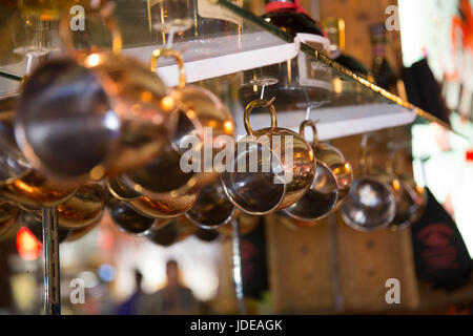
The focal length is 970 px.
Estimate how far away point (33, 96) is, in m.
0.687
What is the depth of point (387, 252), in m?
1.831
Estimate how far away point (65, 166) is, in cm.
68.2
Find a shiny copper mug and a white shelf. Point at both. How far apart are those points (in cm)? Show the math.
Shiny copper mug: pixel (93, 114), depth ≈ 67.5 cm
White shelf: pixel (337, 119), depth ≈ 122.9 cm
Gap in the image plane ≈ 23.0 cm
Depth gap = 122.9 − 67.5 = 55.4 cm
Distance = √(gap in the image plane² + depth gap²) = √(23.0² + 55.4²) = 60.0 cm
